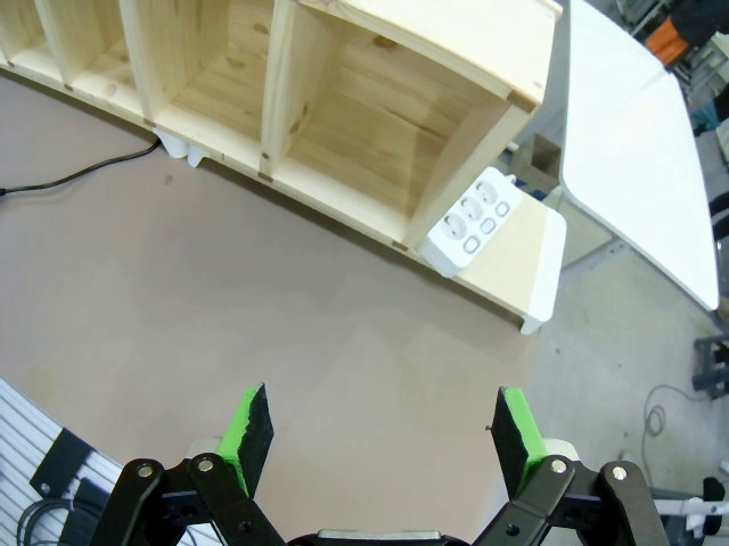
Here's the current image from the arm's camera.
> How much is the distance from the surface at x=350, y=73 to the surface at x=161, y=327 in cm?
42
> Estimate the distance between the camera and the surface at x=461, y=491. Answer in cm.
48
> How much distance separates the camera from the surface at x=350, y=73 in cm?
52
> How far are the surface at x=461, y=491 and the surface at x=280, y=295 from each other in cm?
35
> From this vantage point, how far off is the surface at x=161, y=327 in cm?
46
